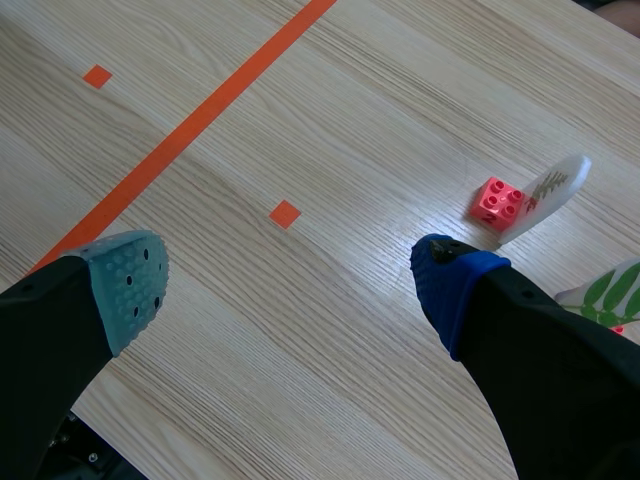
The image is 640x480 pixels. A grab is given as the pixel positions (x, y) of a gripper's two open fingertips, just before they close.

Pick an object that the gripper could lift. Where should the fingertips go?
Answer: [[549, 219], [558, 153]]

